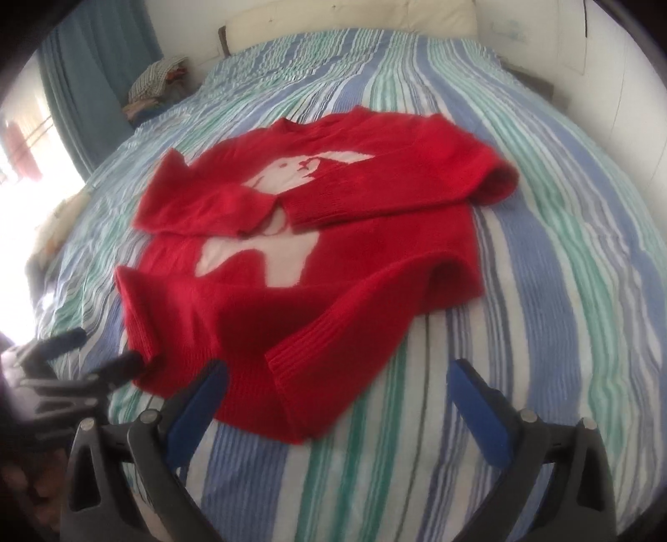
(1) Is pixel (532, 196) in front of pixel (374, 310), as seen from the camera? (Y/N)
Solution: N
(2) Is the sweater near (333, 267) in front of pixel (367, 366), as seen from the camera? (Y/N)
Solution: N
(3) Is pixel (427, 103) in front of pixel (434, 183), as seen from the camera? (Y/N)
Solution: N
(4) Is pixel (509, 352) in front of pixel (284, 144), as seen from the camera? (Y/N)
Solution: Y
